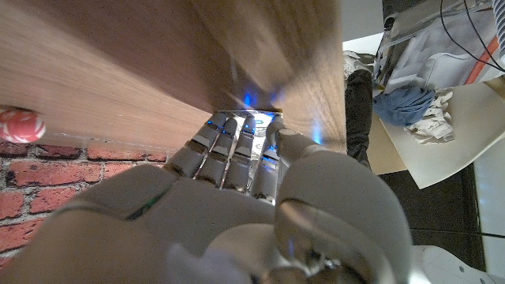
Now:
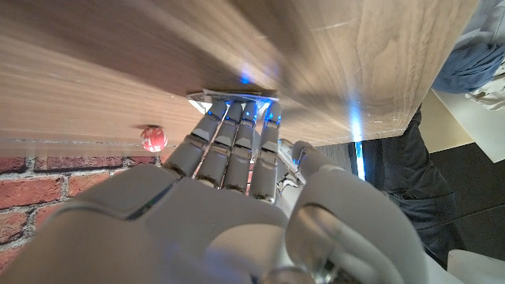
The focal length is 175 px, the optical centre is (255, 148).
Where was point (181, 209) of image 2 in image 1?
moved
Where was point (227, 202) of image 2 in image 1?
moved
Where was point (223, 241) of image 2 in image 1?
moved
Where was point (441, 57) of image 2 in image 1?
[334, 75]
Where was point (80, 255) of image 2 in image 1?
on the gripper
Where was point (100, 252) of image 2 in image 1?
on the gripper
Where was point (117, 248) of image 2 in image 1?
on the gripper
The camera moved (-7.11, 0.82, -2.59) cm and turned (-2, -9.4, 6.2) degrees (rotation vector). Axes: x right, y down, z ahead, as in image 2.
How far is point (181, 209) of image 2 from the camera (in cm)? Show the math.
Match in image 1: it moved, so can't triangulate
Estimated depth ≈ 6.2 cm
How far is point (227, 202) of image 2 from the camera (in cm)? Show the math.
Match in image 1: it moved, so can't triangulate
Estimated depth ≈ 6.8 cm
